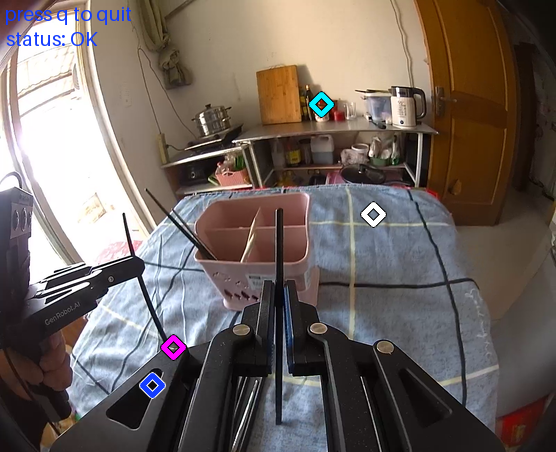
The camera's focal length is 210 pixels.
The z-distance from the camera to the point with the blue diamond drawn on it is 0.050 m.
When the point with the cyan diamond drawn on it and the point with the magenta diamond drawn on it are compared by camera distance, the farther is the point with the cyan diamond drawn on it.
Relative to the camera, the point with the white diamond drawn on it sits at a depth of 0.430 m.
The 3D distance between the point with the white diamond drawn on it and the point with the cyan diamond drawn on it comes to 1.211 m.
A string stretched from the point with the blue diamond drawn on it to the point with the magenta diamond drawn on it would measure 0.018 m.
